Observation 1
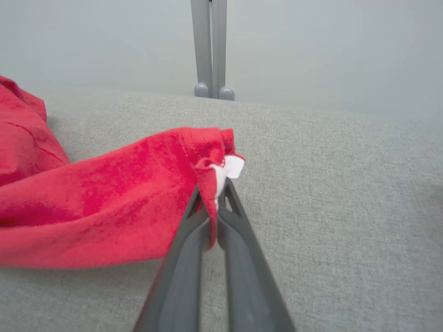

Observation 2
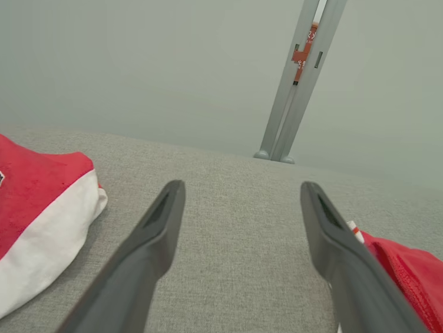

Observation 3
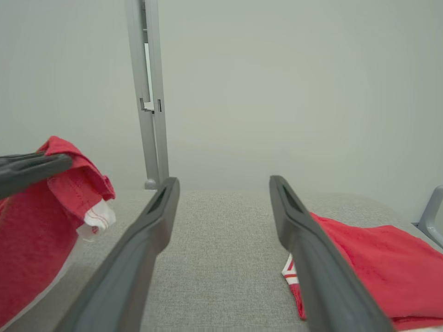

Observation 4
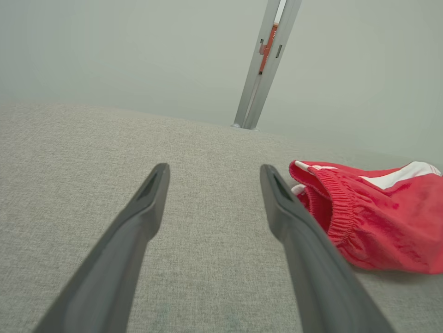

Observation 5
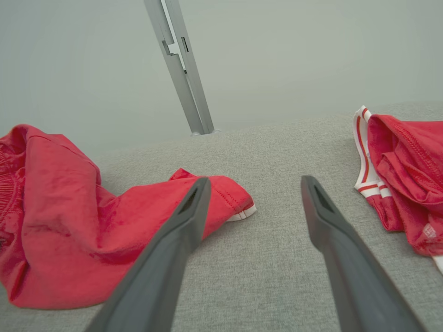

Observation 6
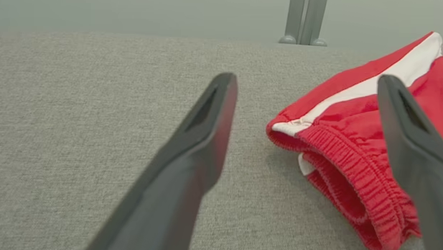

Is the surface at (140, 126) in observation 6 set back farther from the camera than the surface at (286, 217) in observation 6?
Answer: yes
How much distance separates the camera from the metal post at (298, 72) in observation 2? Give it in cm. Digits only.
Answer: 64.9
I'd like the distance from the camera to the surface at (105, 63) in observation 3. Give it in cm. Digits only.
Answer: 61.5
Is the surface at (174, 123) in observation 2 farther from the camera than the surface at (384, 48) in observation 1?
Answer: yes
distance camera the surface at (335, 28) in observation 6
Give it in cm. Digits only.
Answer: 72.4
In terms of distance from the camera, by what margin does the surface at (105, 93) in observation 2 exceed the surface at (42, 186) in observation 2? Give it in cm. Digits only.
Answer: 45.8
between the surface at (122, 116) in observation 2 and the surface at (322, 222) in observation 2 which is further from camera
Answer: surface at (122, 116) in observation 2
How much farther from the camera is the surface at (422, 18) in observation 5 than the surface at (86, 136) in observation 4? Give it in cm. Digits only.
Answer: 18.7
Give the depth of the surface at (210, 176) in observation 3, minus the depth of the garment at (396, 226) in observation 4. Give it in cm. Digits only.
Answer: 54.8
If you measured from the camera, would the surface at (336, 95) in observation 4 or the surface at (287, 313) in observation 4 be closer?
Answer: surface at (287, 313) in observation 4
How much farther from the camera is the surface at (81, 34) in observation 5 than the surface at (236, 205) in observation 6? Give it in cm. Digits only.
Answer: 37.5
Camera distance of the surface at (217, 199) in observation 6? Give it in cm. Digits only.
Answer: 24.1
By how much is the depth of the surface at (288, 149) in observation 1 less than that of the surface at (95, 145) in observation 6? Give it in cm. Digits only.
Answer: 4.7
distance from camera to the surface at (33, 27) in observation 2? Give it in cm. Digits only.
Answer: 58.7
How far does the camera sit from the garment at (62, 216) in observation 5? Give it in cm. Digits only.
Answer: 19.4
